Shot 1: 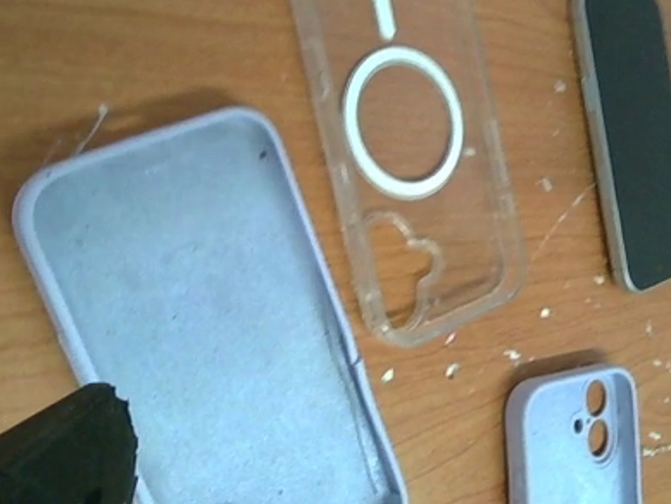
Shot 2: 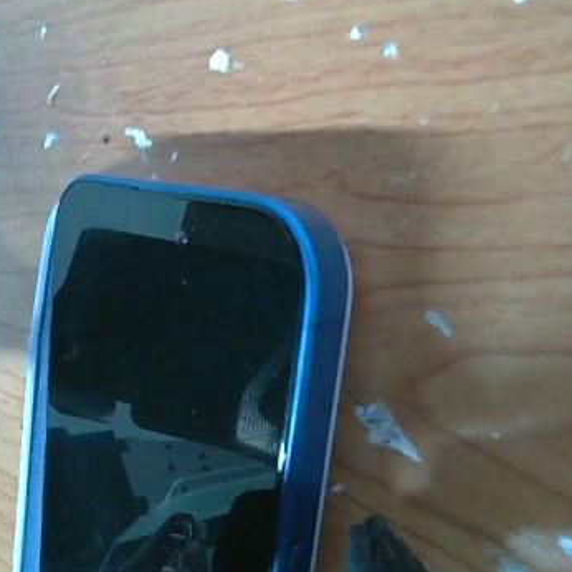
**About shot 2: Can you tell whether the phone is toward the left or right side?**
Left

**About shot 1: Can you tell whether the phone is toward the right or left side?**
Right

